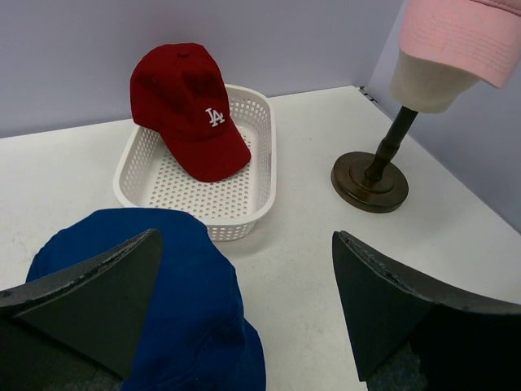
If the arm picks up the hat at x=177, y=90 and sets it down on the pink cap at x=470, y=36, is its sideways motion in the image leftward? Answer: No
Along the camera's left-right direction, which way would the pink cap at x=470, y=36 have to move to get farther from the hat: left or right? Answer: Right
Would a student be correct in claiming the camera is closer to the pink cap at x=470, y=36 than to the hat? Answer: Yes
In a depth map coloured red for near and blue for far, would the pink cap at x=470, y=36 be redder than the hat? Answer: Yes
